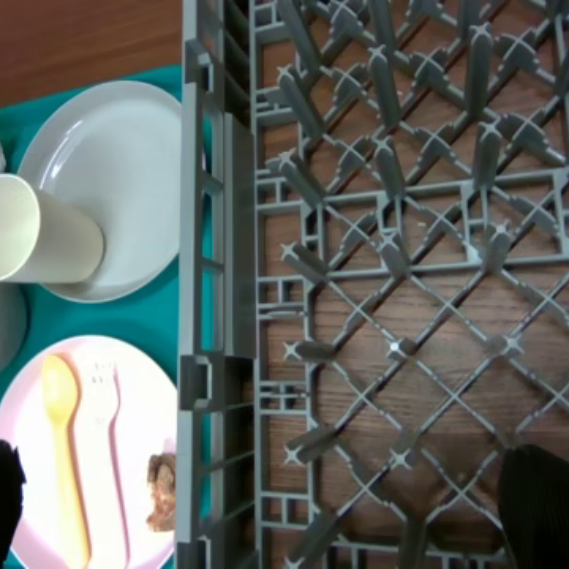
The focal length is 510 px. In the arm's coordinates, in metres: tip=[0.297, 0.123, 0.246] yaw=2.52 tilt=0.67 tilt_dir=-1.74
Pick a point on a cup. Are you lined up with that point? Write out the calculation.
Cup: pixel (30, 239)
Spot straight below the gripper: (388, 397)
Gap right in the picture: about -0.222 m
Gap up in the picture: about 0.103 m
Picture right, in the arm's axes = (cos(yaw), sin(yaw)) = (cos(2.52), sin(2.52)) = (-0.813, 0.582)
Picture up, in the arm's axes = (-sin(yaw), cos(yaw)) = (-0.582, -0.813)
Move = gap right * picture right + gap up * picture up = -0.222 * (-0.813, 0.582) + 0.103 * (-0.582, -0.813) = (0.121, -0.213) m
New position = tip + move = (0.297, 0.123) + (0.121, -0.213) = (0.418, -0.090) m
Length of the move = sqrt(0.121^2 + (-0.213)^2) = 0.245 m
Lined up (within 0.02 m)? 0.245 >= 0.02, so no
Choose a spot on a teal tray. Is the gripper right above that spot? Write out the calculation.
Teal tray: pixel (135, 318)
Spot straight below the gripper: (388, 397)
Gap right in the picture: about -0.194 m
Gap up in the picture: about 0.056 m
Picture right, in the arm's axes = (cos(yaw), sin(yaw)) = (cos(2.52), sin(2.52)) = (-0.813, 0.582)
Picture up, in the arm's axes = (-sin(yaw), cos(yaw)) = (-0.582, -0.813)
Move = gap right * picture right + gap up * picture up = -0.194 * (-0.813, 0.582) + 0.056 * (-0.582, -0.813) = (0.125, -0.158) m
New position = tip + move = (0.297, 0.123) + (0.125, -0.158) = (0.422, -0.035) m
Length of the move = sqrt(0.125^2 + (-0.158)^2) = 0.201 m
Lined up (within 0.02 m)? 0.201 >= 0.02, so no
